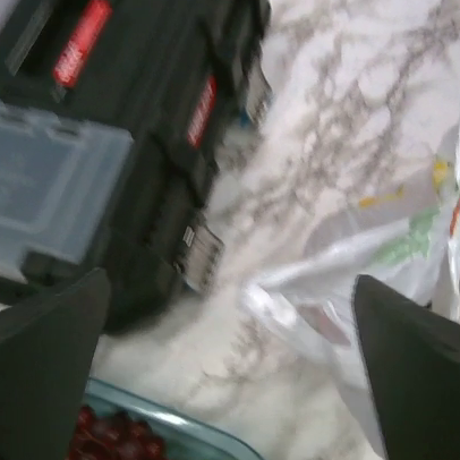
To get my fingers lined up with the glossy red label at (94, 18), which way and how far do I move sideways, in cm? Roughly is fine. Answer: 12 left
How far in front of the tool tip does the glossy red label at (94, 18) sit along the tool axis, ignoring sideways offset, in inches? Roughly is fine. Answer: 12
